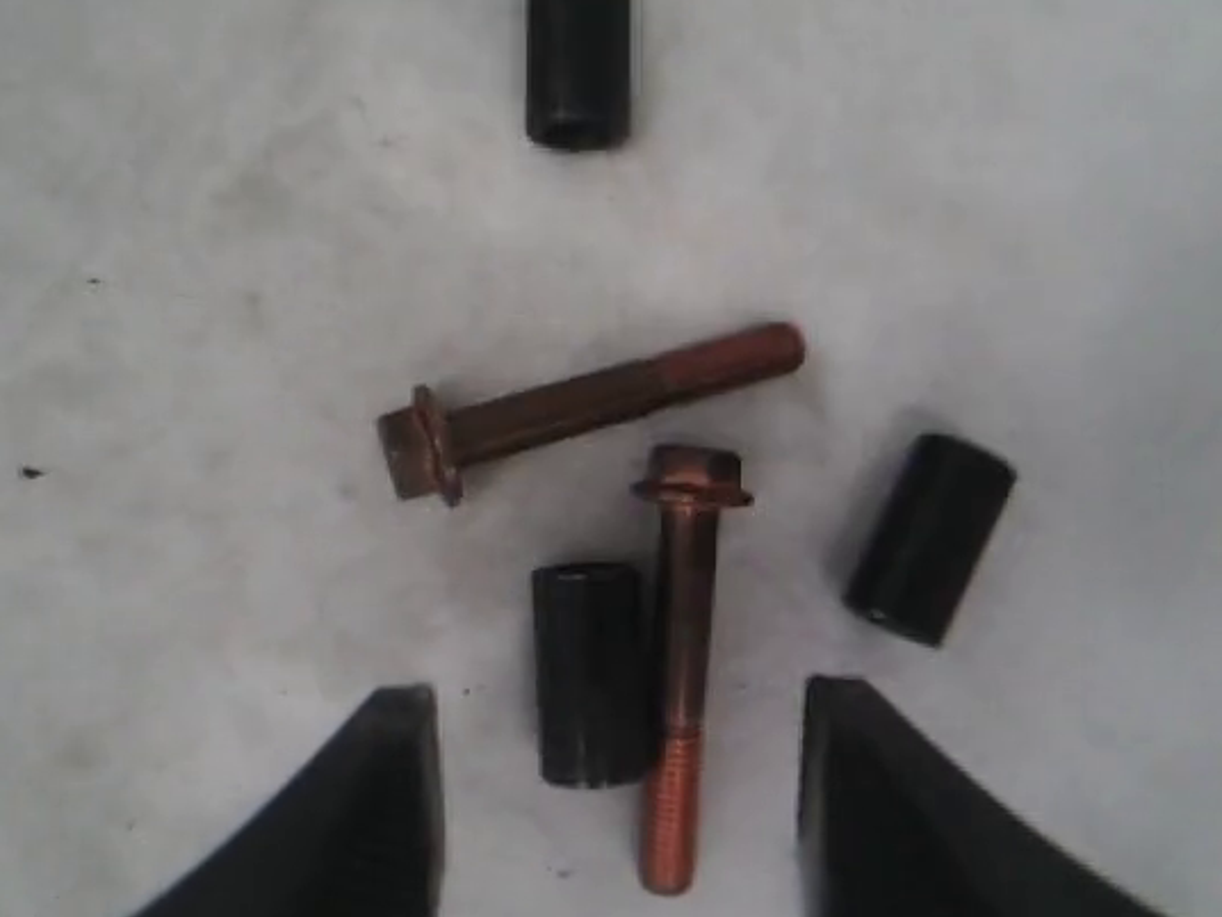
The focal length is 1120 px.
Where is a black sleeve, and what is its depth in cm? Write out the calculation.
Pixel: (591, 674)
Opposite edges: (589, 561), (599, 785)
Span in the image = √((599 − 589)² + (785 − 561)²) = 224 px
True span ≈ 3.7 cm
Distance = focal length × true span / span in the image = 1120 × 3.7 / 224 = 18.5 cm
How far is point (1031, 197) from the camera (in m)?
0.236
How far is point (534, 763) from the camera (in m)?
0.200
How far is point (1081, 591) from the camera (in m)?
0.229
